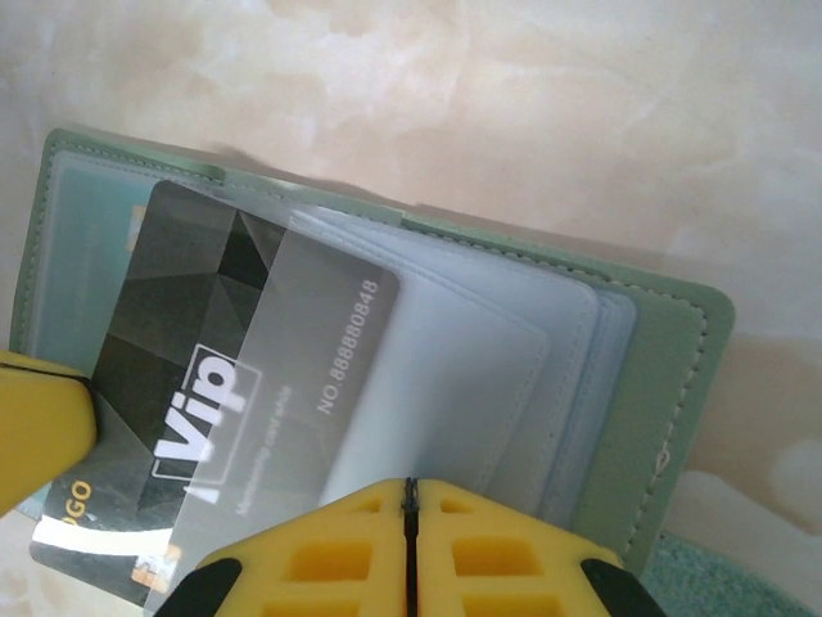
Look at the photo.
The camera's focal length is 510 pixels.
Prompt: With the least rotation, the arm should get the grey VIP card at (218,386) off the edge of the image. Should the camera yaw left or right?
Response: Right

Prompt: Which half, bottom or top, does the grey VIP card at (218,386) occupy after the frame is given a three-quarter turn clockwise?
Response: Bottom

